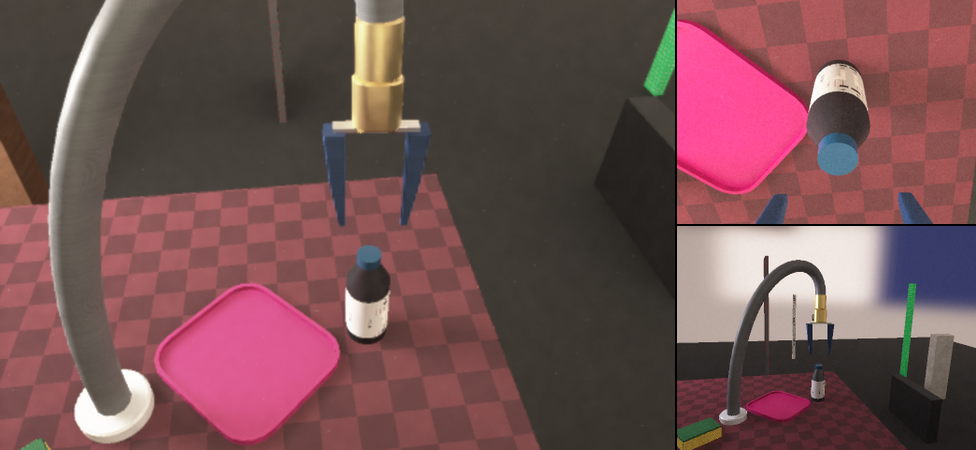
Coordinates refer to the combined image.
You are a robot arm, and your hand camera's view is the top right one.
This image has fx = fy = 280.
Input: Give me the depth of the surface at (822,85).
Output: 27.1 cm
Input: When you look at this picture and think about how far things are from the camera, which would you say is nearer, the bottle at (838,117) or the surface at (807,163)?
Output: the bottle at (838,117)
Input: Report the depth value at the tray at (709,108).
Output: 35.9 cm
